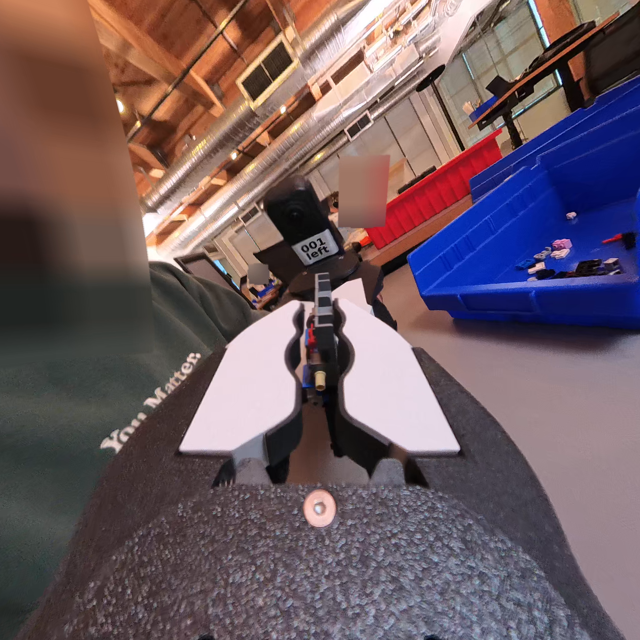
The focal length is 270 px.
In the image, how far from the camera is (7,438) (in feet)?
0.58

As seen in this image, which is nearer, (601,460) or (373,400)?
(373,400)

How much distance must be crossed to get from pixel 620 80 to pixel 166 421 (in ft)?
15.26

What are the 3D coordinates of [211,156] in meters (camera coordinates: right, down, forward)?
(-1.417, -2.131, 3.508)

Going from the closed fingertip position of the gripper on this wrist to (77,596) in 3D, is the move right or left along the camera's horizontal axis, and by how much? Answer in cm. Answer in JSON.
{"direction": "left", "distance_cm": 3.8}

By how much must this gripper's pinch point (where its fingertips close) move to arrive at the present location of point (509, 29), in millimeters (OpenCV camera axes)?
(3391, -5199, 4669)

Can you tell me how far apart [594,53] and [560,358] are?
453.1 centimetres

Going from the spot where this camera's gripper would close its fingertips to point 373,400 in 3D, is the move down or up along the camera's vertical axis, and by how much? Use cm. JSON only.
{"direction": "down", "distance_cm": 3.1}

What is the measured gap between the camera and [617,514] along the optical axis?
0.12m

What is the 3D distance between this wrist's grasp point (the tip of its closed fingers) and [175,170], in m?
4.36

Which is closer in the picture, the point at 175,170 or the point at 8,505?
the point at 8,505

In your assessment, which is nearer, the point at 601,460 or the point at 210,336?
the point at 601,460

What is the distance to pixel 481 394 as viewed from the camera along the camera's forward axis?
22.5cm

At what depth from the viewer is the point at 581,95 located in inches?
93.72

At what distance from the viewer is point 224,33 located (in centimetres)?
300.5

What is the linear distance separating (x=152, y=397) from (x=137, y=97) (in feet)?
13.88

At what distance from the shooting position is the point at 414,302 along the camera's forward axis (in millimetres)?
482

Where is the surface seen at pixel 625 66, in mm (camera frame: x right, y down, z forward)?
(2996, -2489, 2636)

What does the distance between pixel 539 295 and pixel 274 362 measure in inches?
9.16

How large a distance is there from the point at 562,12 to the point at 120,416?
16.899ft

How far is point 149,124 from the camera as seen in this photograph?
3.40 metres

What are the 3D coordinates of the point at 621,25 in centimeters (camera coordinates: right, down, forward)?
(285.7, -278.8, 254.5)

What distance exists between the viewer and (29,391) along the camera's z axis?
198mm

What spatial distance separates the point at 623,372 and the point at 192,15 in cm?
424.4

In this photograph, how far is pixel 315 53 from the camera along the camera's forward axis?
2.94m

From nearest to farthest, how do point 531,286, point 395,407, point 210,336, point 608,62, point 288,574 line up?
point 288,574
point 395,407
point 531,286
point 210,336
point 608,62

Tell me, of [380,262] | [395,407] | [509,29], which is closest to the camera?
[395,407]
